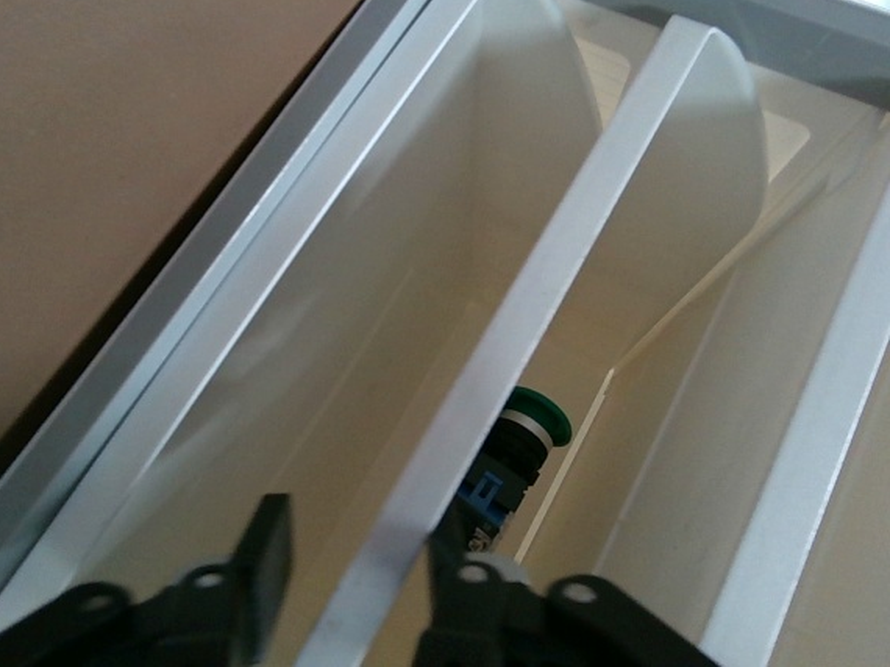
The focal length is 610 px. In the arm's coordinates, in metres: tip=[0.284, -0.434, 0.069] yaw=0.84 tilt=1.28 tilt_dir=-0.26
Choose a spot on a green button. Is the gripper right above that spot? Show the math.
Green button: at (528, 433)
Going straight down, the gripper lands at: (205, 421)
Gap right in the image ≈ 0.074 m
Gap up in the image ≈ -0.083 m
Image right, in the arm's axes = (cos(yaw), sin(yaw)) = (cos(0.84), sin(0.84)) = (0.667, 0.745)
Image up, in the arm's axes = (-sin(yaw), cos(yaw)) = (-0.745, 0.667)
Move = gap right × image right + gap up × image up = 0.074 × (0.667, 0.745) + (-0.083) × (-0.745, 0.667) = (0.111, 0.000) m
New position = tip + move = (0.284, -0.434) + (0.111, 0.000) = (0.395, -0.434) m
Length of the move = √(0.111² + 0.000²) = 0.111 m
Lined up (within 0.02 m)? 0.111 ≥ 0.02, so no
